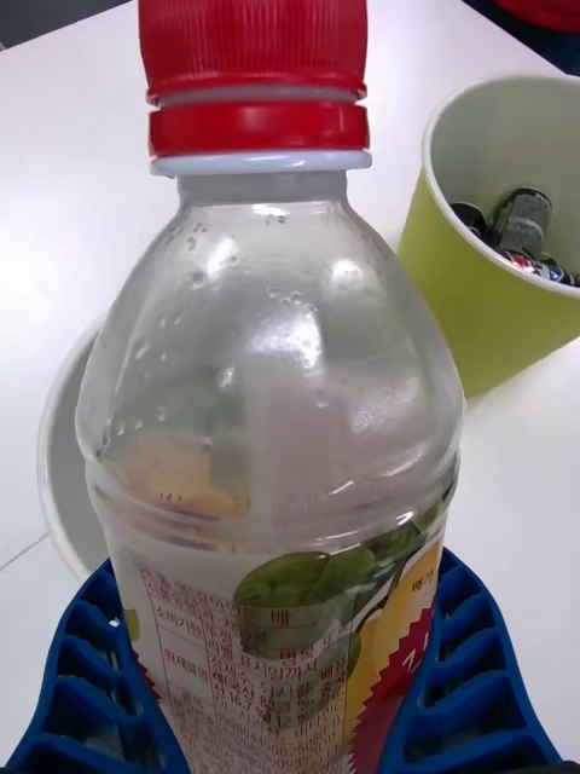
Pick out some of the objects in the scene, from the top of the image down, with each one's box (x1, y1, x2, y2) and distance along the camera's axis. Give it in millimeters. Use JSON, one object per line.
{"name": "yellow-green paper cup", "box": [399, 76, 580, 397], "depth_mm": 401}
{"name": "black battery", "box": [488, 187, 552, 255], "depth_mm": 411}
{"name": "black battery", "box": [451, 202, 488, 239], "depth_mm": 436}

